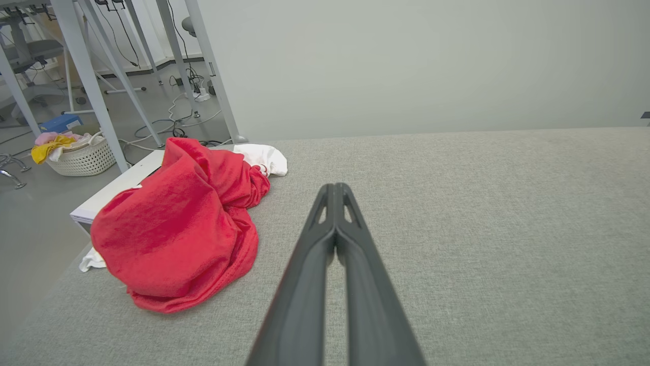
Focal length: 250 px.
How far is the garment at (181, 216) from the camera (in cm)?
24.0
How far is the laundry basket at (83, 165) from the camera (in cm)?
106.1
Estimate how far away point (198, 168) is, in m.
0.234
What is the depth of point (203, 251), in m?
0.225
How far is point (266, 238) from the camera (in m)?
0.279
